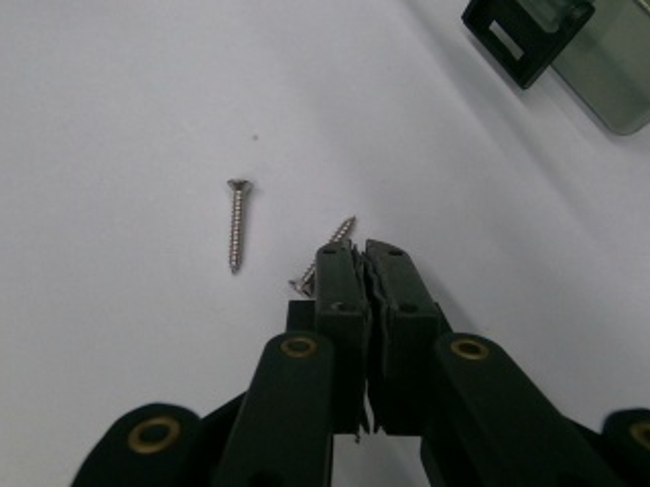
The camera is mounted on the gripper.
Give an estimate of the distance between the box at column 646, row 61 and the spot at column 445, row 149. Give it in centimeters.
~4.6 cm
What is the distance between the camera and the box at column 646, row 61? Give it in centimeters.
~9.5 cm
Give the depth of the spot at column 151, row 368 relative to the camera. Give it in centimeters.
~10.8 cm
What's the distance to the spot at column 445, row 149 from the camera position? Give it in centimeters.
~12.0 cm
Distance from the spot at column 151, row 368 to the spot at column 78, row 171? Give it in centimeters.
~6.0 cm
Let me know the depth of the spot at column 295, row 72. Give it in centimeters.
~12.8 cm
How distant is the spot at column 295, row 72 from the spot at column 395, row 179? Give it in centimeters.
~4.4 cm
